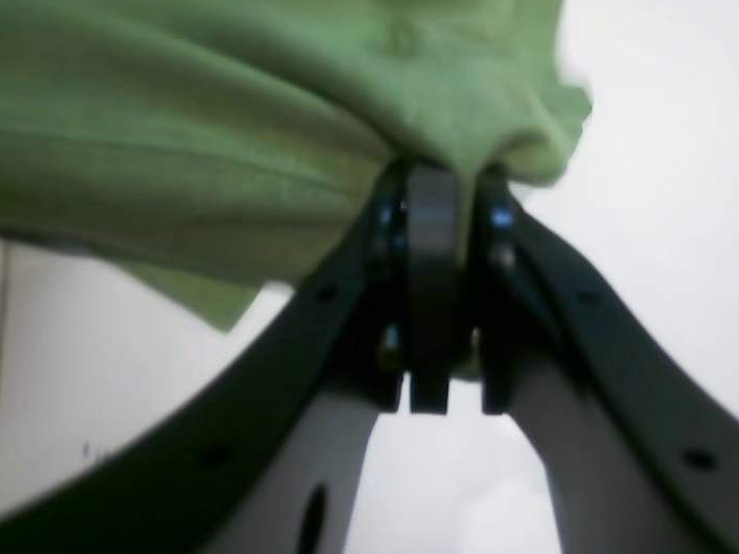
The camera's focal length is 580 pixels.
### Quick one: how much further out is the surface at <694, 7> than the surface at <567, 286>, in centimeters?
13.3 cm

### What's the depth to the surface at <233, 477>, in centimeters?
5.7 cm

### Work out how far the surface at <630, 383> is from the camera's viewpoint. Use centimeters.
6.4 cm

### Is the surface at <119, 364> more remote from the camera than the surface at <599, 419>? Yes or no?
yes

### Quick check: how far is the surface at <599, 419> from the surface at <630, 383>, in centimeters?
0.6 cm

